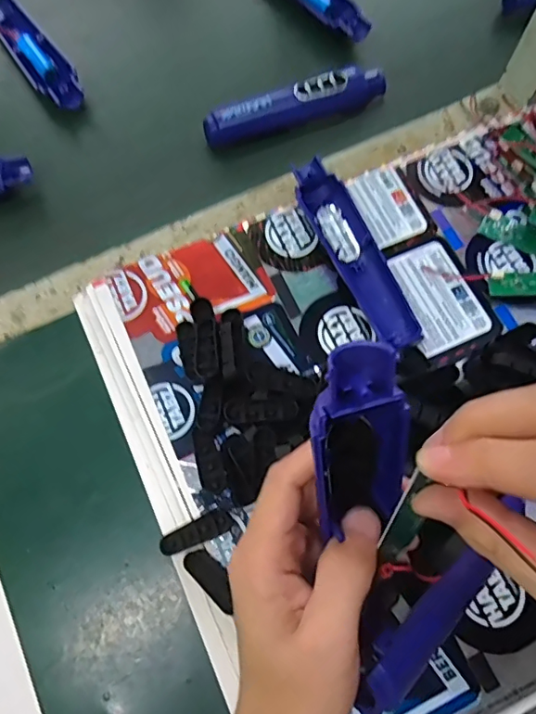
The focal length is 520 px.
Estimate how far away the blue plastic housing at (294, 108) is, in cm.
46.5
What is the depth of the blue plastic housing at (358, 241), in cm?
40.2
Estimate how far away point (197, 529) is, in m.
0.338
